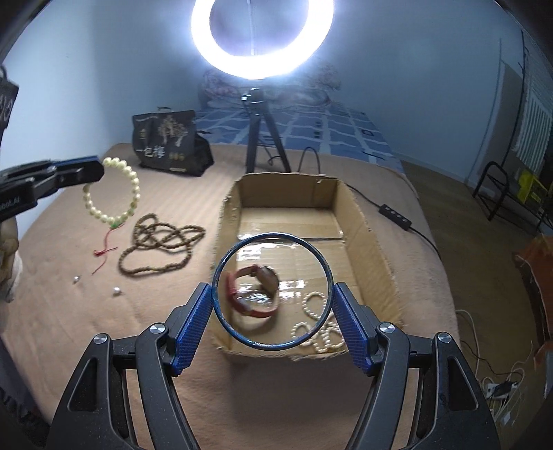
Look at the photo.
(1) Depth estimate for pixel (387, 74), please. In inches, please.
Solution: 40.5 inches
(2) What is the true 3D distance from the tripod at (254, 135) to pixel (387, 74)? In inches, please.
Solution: 56.0 inches
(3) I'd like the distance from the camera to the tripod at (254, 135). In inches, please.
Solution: 14.0 inches
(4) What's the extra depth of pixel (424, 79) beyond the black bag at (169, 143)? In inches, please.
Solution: 20.3 inches
